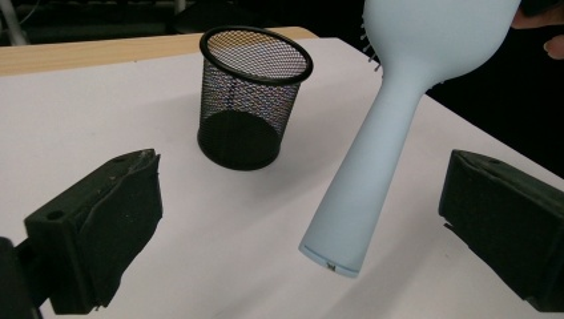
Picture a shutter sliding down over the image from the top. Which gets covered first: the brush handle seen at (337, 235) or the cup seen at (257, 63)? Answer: The cup.
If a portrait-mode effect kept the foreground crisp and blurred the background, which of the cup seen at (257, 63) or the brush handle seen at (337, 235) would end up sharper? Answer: The brush handle.
